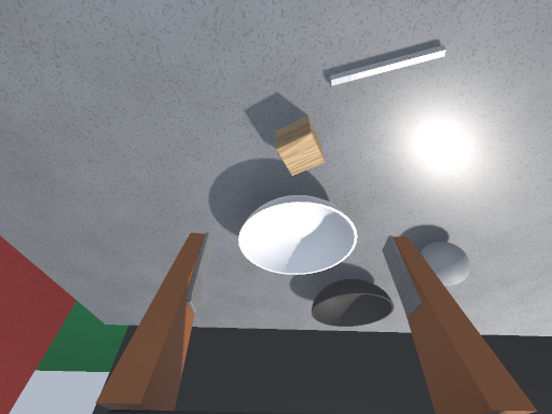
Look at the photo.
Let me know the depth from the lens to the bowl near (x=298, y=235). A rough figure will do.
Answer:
~33 cm.
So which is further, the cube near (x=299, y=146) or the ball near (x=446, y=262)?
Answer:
The ball.
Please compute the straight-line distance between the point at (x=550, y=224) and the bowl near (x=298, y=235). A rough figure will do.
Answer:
~32 cm.
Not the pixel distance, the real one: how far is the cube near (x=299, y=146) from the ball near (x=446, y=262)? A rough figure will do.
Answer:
~24 cm.
